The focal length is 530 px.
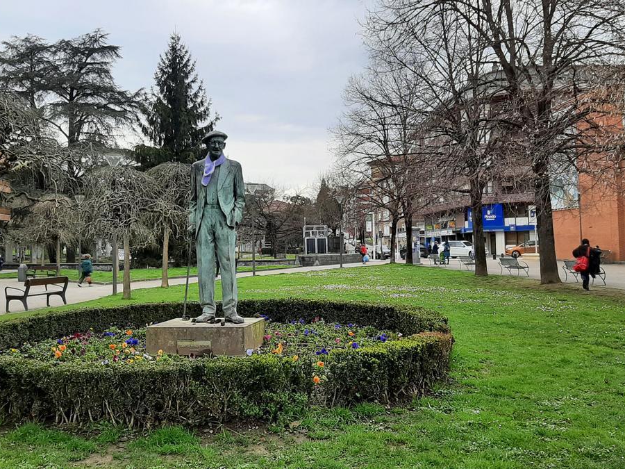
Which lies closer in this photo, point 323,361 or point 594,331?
point 323,361

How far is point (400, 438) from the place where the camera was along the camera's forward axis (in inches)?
175

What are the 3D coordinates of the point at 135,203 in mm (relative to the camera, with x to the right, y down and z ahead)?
(-6138, -1084, 17995)

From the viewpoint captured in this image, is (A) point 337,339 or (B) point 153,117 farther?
(B) point 153,117

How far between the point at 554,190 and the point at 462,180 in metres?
2.72

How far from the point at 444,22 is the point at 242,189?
1130 centimetres

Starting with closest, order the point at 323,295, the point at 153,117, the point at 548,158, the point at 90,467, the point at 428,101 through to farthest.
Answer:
the point at 90,467
the point at 548,158
the point at 323,295
the point at 428,101
the point at 153,117

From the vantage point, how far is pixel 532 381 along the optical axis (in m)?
6.27

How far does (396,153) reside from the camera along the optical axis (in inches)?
1003

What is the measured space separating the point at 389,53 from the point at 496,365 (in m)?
13.8

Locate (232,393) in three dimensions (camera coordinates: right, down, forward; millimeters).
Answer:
(-737, 1458, 4800)

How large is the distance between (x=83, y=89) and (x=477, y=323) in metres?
36.3

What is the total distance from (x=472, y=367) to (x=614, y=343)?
9.92 ft

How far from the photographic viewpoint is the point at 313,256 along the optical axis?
41218 millimetres

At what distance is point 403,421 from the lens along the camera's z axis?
4.91 metres

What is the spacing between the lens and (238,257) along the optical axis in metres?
49.7

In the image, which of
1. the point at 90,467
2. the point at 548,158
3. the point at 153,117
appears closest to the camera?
the point at 90,467

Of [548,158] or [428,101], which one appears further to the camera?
[428,101]

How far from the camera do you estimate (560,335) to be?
9.27m

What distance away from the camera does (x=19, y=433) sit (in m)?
4.47

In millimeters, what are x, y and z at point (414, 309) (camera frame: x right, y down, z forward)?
(1663, 1232, 8757)

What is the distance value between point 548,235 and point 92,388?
1663 centimetres

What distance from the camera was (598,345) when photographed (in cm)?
840
